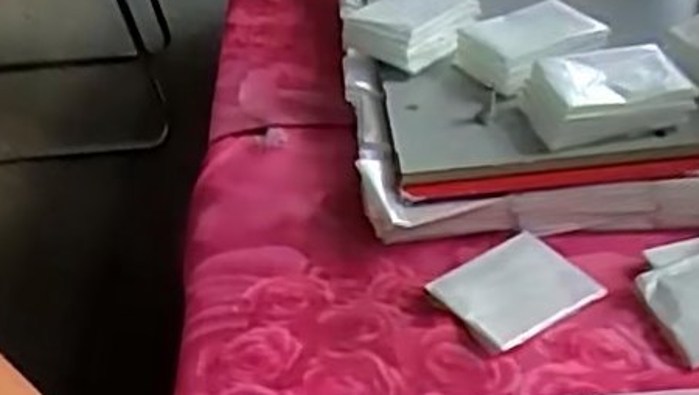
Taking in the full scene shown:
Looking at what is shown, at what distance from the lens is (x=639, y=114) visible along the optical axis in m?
0.591

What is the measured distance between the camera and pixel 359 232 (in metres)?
0.602

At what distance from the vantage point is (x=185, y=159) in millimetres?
1814

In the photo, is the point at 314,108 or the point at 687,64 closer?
the point at 687,64

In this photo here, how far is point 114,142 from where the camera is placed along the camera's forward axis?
74.04 inches

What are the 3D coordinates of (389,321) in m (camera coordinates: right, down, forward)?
(0.023, 0.072, 0.532)

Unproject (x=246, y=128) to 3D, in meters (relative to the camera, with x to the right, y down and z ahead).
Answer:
(-0.084, -0.055, 0.740)

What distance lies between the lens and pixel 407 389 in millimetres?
488

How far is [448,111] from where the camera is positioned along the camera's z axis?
655 mm

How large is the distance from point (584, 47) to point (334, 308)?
10.16 inches

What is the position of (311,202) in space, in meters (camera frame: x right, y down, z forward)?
(-0.027, 0.004, 0.640)

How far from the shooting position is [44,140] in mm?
2041

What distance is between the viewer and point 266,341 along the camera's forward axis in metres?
0.526

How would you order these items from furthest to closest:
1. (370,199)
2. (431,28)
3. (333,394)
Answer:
1. (431,28)
2. (370,199)
3. (333,394)

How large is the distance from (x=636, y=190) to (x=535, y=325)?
12.0 centimetres

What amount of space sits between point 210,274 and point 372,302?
0.107m

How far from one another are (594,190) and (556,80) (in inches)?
3.12

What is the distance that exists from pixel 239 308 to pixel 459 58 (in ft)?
0.876

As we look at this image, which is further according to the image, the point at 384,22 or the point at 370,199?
the point at 384,22

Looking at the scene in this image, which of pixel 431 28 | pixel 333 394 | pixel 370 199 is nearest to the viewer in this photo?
pixel 333 394

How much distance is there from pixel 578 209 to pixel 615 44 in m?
0.129

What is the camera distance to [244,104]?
76.9 cm
